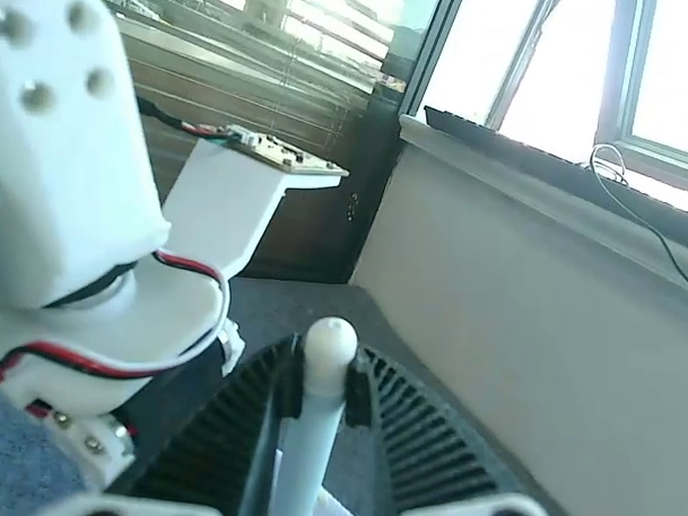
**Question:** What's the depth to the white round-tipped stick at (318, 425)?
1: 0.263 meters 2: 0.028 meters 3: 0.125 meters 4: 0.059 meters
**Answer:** 3

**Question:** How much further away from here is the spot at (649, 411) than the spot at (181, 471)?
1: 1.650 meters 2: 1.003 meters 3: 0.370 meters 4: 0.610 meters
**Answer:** 3

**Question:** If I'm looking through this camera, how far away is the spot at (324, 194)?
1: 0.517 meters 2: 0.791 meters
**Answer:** 2

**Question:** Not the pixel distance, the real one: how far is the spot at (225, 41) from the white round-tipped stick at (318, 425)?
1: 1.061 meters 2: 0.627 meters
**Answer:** 2

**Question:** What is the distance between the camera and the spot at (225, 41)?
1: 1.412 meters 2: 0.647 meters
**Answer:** 2

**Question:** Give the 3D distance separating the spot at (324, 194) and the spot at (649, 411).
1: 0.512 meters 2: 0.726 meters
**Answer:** 1

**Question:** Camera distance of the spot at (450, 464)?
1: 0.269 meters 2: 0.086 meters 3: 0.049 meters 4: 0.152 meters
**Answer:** 2

